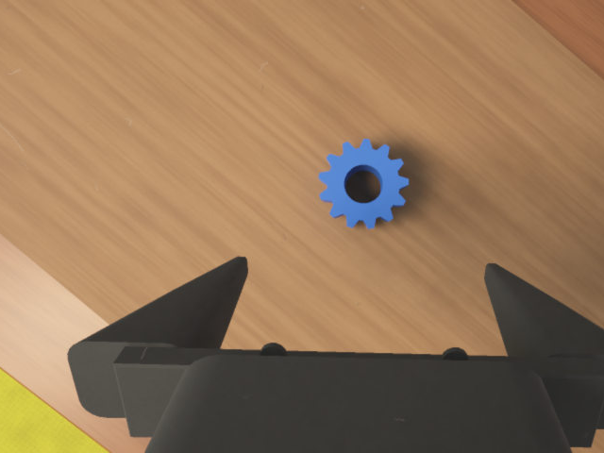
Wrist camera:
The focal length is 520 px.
For alignment with the surface at <272, 338>, is a left correction of the hand required? Return a boolean.
=> true
how far left right up down to get on the gear
I need it in cm. Digits only. Count right and down as positive.
=> [0.0, -1.4]
How far from the camera would you say the gear is? I need it in cm. Digits only.
=> 19.5
What is the depth gap between the gripper fingertips and the surface at <491, 21>, along the approach direction only? I need it in cm. Digits only.
=> 10.2
What move in the plane at right angles to the fingers makes the tool tip face the surface at <491, 21> head-on? I need it in cm. Digits only. Positive means right and down.
=> [5.1, -6.1]
How far must the end effector move forward until its tips are level with the surface at <272, 338>? I need it in cm. Digits only.
=> 4.3
